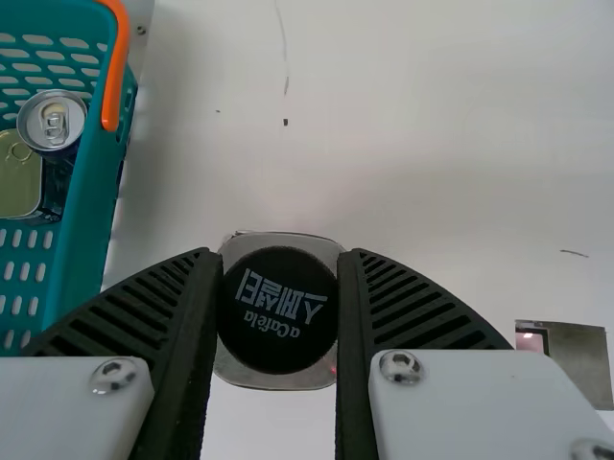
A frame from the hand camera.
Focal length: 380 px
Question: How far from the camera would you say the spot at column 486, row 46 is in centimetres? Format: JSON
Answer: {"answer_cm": 34.6}

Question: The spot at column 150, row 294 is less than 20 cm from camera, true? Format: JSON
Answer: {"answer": true}

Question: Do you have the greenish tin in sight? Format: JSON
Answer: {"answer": true}

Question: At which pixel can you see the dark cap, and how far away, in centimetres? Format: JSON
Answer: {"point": [278, 312], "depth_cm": 11.1}

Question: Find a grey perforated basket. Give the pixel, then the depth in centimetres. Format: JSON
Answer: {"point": null, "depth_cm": null}

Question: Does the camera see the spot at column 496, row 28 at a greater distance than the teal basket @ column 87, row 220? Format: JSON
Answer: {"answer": true}

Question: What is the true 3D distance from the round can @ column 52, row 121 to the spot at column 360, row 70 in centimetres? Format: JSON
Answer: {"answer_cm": 26.1}

